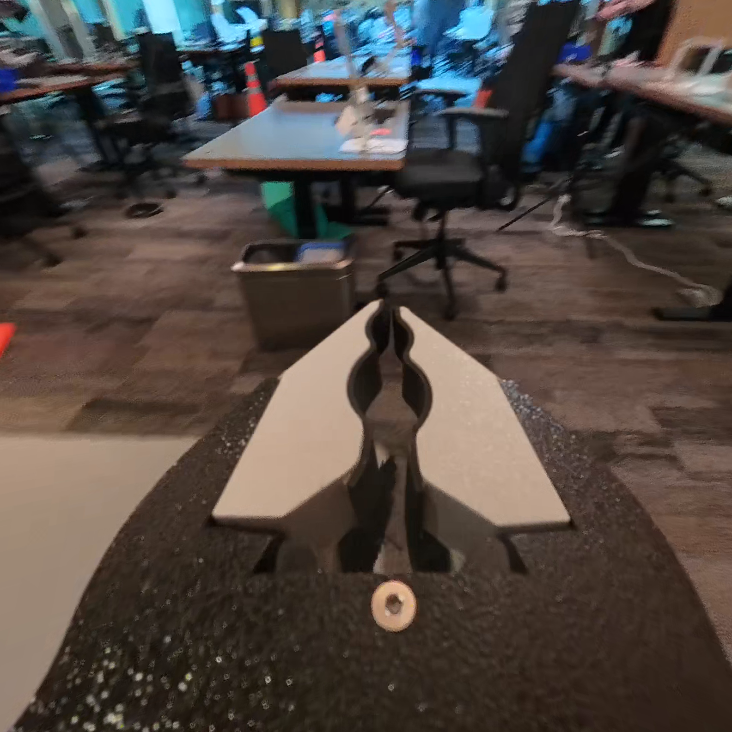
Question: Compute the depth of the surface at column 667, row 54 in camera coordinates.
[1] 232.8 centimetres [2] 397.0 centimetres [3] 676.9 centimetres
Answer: [1] 232.8 centimetres

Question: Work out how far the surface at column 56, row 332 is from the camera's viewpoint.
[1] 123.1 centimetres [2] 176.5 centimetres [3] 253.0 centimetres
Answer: [2] 176.5 centimetres

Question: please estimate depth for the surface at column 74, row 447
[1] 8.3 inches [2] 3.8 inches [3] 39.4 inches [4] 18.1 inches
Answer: [4] 18.1 inches

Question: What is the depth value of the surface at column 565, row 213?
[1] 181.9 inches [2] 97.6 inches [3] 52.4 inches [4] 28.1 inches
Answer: [2] 97.6 inches

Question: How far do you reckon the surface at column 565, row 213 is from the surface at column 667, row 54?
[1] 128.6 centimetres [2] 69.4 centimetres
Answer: [1] 128.6 centimetres

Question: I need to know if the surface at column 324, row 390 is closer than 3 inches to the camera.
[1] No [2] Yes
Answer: [1] No

